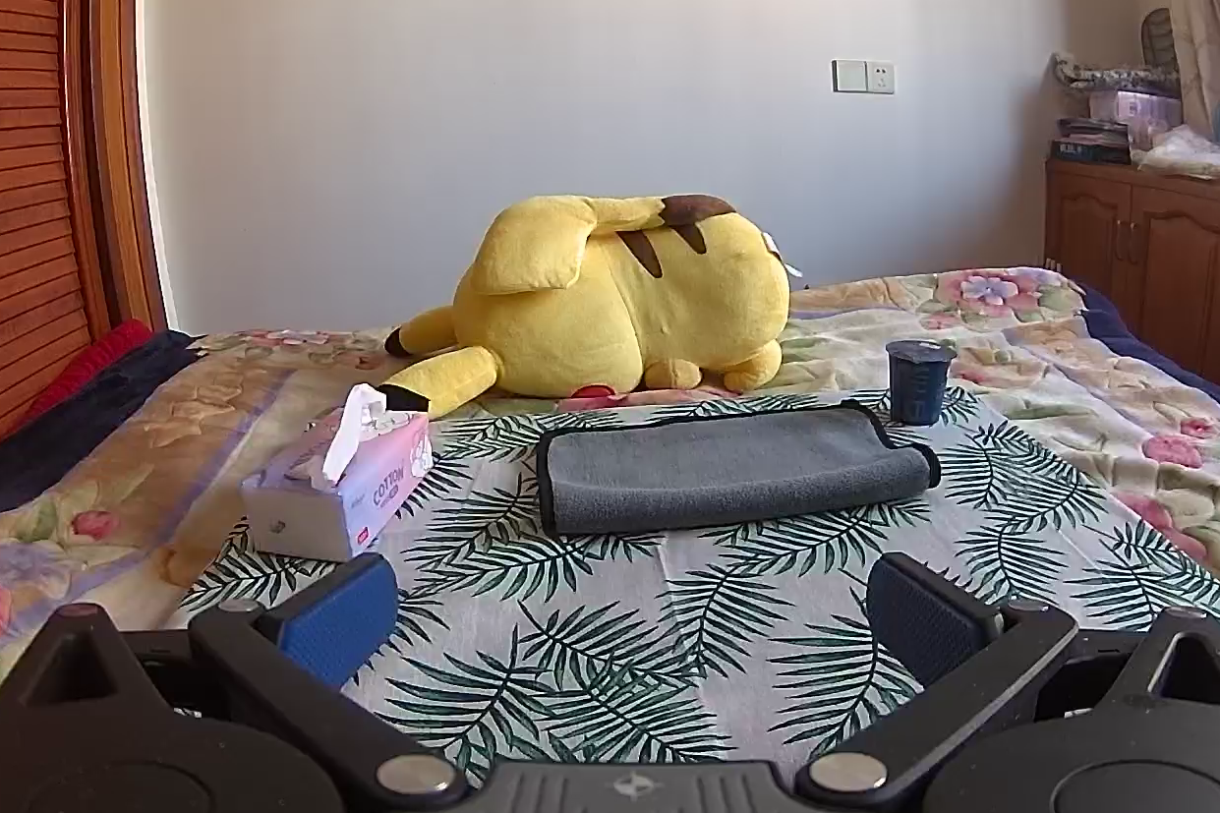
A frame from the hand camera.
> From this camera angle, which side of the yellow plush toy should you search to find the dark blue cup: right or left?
Right.
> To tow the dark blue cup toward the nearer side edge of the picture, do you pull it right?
Yes.
